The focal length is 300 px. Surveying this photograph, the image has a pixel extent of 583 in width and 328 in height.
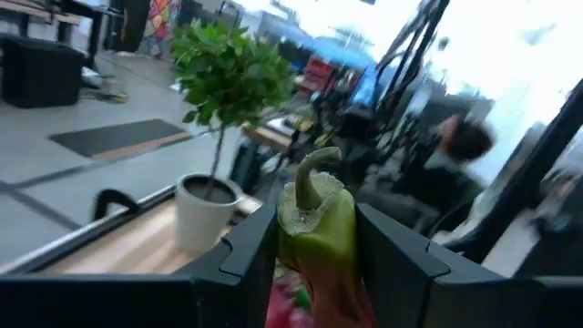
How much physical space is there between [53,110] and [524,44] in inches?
218.48

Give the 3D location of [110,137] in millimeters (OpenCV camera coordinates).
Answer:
(-1772, -284, 2839)

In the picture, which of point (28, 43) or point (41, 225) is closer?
point (41, 225)

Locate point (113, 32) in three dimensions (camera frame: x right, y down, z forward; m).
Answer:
(-2.457, -1.831, 3.984)

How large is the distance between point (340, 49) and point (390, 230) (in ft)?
17.021

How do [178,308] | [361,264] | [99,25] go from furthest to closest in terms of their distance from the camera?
[99,25] > [361,264] > [178,308]

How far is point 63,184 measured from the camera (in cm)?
198.1

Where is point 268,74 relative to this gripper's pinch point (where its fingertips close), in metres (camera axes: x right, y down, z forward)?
(-0.050, -0.167, 0.363)

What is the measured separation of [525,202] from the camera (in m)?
0.612

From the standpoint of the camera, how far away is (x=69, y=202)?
1.851m

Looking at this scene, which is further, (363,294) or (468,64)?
(468,64)

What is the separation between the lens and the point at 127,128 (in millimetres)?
3169

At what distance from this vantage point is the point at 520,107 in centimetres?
399.4

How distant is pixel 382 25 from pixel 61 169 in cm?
453.6

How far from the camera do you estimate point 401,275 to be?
7.0cm

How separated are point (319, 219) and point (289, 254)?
16mm

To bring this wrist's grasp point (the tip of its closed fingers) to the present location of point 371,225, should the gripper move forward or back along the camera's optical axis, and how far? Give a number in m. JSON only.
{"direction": "back", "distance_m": 0.023}

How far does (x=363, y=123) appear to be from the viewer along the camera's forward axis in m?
0.476

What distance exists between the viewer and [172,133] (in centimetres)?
350.8

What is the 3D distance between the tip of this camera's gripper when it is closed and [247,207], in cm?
78.4

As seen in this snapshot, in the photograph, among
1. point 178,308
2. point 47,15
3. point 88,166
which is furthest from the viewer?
point 47,15

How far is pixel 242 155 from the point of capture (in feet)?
7.144

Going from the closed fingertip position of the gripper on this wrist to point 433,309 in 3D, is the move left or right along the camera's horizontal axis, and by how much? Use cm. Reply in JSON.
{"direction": "right", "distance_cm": 1.8}

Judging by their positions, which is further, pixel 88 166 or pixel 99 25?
pixel 99 25

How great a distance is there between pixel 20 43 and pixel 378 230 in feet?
11.741

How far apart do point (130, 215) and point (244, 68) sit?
431 millimetres

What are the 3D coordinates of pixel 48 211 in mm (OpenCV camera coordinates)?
(-1442, 268, 1719)
